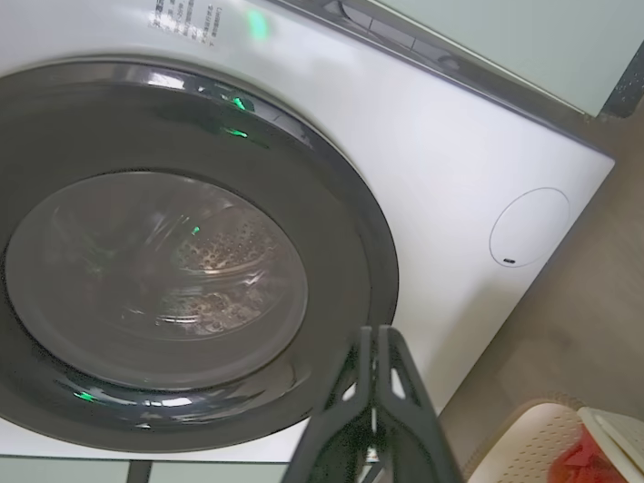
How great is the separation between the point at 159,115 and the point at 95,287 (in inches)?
9.02

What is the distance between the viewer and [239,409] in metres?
0.604

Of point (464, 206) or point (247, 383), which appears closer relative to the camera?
point (464, 206)

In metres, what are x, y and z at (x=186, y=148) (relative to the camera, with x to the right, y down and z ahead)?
(-0.117, -0.080, 0.408)

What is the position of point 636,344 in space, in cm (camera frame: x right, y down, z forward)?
(36.9, 12.1, 48.4)

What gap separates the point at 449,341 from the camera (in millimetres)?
607

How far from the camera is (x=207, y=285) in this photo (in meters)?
0.534

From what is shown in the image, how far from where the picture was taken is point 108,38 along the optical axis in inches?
15.32

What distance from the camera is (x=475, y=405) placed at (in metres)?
0.712

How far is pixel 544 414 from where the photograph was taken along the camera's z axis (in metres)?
0.393

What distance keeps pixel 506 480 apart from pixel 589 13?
0.482 metres

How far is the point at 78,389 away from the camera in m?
0.548

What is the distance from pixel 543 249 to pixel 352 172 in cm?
29.4

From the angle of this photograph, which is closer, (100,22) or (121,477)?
(100,22)

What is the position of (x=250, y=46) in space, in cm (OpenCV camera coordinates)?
(-6.1, -16.7, 40.1)

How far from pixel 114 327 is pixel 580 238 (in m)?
0.603

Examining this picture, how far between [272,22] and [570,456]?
1.610 feet

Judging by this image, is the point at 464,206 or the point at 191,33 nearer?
the point at 191,33

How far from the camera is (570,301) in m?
0.587

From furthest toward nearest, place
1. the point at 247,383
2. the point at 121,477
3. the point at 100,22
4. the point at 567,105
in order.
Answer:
the point at 121,477
the point at 247,383
the point at 567,105
the point at 100,22

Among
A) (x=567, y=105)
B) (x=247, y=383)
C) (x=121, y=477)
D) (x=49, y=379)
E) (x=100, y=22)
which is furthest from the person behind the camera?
(x=121, y=477)

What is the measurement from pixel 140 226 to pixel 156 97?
0.155m

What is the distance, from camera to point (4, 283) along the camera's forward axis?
18.35 inches
